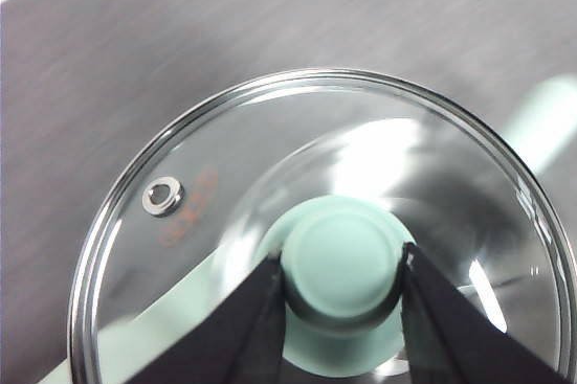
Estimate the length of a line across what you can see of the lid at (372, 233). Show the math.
Actual size ≈ 15.2 cm
Endpoints: (90, 233), (562, 233)
Size in pixels = 562 − 90 = 472 px
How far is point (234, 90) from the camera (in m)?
0.167
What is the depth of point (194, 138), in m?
0.163
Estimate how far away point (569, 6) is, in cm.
44.3
